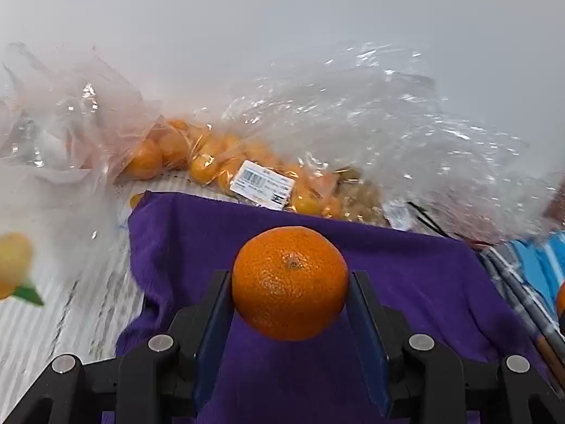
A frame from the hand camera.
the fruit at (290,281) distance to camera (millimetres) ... 104
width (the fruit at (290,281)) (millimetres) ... 39
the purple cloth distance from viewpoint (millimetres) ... 172
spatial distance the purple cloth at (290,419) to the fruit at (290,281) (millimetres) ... 130
